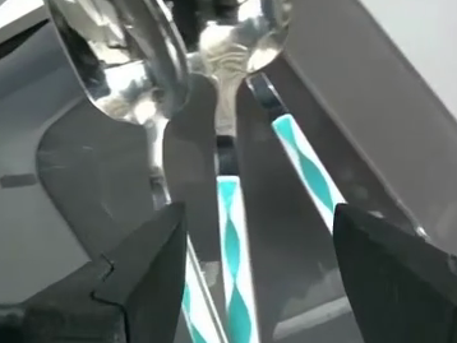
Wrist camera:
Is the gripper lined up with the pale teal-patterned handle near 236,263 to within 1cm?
no

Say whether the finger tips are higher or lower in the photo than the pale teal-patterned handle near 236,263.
higher

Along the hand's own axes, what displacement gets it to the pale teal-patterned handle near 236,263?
0.6cm to the left, then 2.2cm down, then 1.2cm forward

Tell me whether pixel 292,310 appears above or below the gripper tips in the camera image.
below

